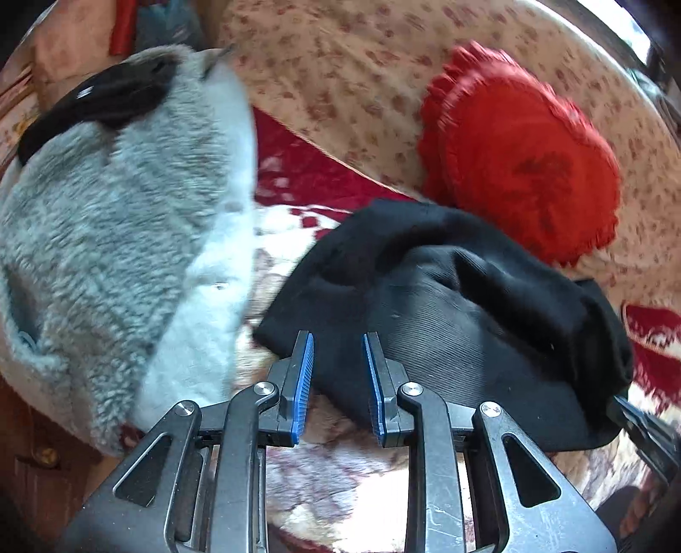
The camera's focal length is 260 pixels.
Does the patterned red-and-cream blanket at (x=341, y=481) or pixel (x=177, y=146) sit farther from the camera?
pixel (x=177, y=146)
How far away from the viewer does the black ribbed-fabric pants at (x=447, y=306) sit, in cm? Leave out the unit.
21.1
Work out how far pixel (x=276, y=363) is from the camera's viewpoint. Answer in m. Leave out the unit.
0.092
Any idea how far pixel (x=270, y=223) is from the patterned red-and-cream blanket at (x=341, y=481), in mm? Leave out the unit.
268
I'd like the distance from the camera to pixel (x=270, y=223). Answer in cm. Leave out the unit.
29.2
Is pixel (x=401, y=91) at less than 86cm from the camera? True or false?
True.
